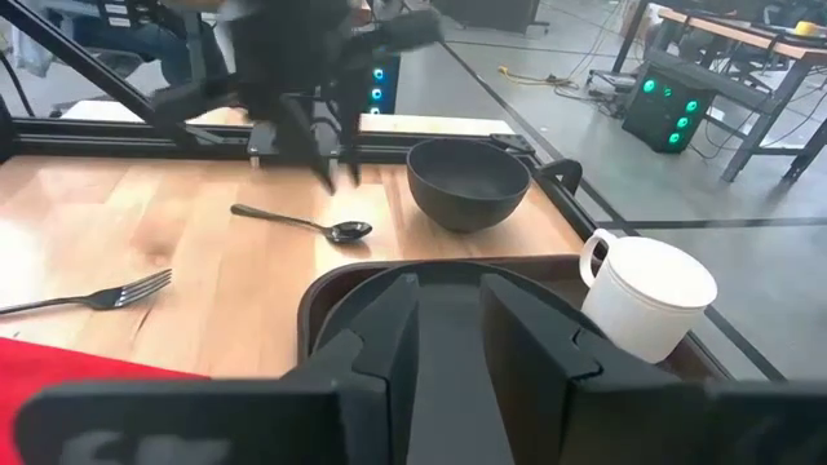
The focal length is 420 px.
If the spoon seen at (349, 231) should be pushed away from the fork seen at (110, 299), do the fingers go on its left or right side in the camera image?
left
In an unmirrored copy of the camera image, which side of the fork seen at (110, 299) would the spoon seen at (349, 231) appear on: right or left?
right
Swinging the camera right or left: which one points it more away from the red napkin seen at (39, 367)?
right
